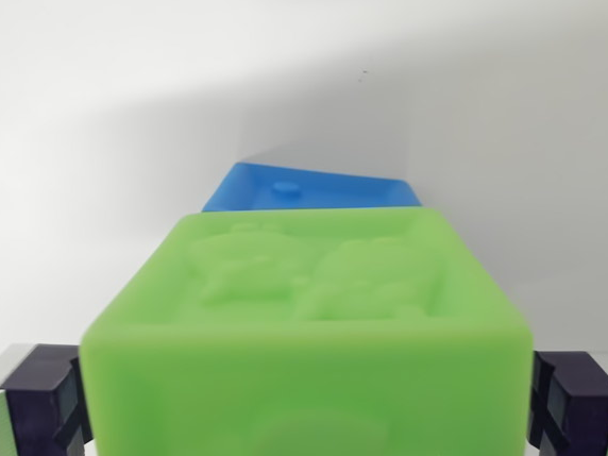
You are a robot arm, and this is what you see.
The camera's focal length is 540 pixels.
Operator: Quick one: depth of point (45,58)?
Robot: 15.6 cm
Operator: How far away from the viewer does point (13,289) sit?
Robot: 17.9 cm
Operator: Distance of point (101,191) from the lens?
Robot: 16.8 cm
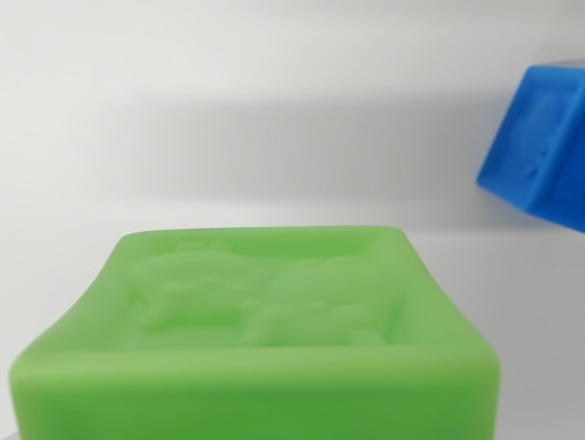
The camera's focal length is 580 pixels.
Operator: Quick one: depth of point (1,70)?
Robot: 24.9 cm
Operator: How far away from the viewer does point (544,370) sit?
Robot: 29.2 cm
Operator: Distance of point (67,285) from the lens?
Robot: 27.4 cm
